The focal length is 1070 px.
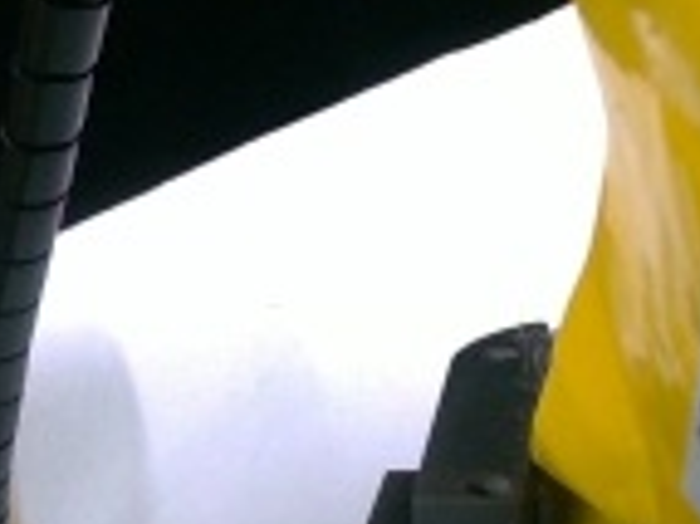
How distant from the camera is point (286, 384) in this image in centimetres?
30.3

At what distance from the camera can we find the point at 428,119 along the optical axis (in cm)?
37.7

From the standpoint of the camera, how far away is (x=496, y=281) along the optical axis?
30.3 centimetres

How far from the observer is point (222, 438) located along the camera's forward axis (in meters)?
0.296

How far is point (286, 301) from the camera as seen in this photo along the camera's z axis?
0.331 metres

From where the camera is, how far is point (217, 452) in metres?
0.293

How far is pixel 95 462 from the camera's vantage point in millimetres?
307

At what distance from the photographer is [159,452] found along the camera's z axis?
0.301m

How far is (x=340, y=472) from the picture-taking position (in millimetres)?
271
